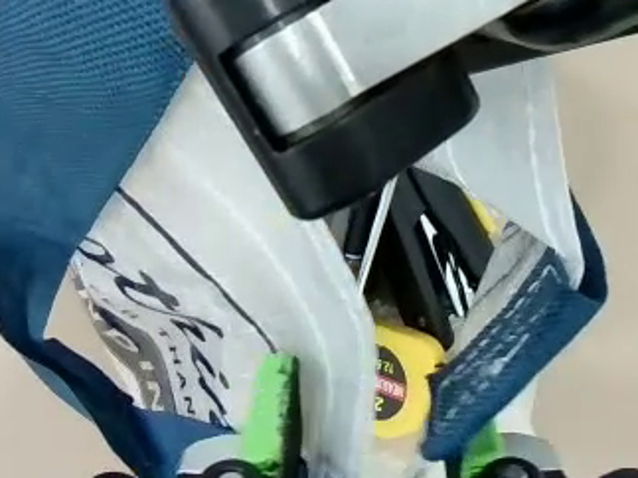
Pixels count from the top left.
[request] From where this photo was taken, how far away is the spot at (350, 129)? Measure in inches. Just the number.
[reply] 2.8
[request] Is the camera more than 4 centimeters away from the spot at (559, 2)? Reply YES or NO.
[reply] YES.
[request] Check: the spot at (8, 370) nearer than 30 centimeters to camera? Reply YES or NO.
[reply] NO.
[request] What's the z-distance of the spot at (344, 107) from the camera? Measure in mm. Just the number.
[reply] 71
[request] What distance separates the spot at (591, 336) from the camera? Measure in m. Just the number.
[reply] 0.424
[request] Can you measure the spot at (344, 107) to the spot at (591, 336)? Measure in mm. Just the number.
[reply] 398
